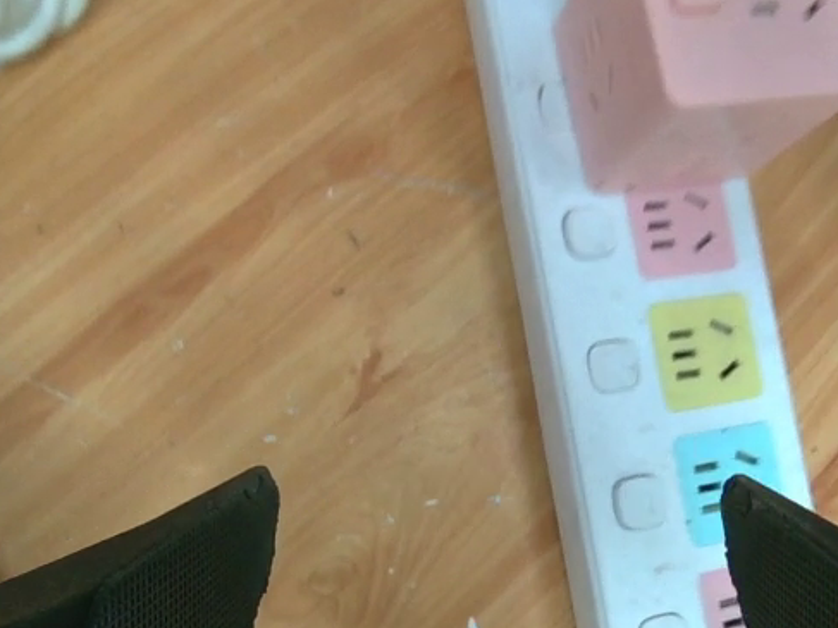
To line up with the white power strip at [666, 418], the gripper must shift right.
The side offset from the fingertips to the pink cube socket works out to five centimetres to the right.
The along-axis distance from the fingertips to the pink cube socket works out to nine centimetres.
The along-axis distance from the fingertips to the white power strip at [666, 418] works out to six centimetres.
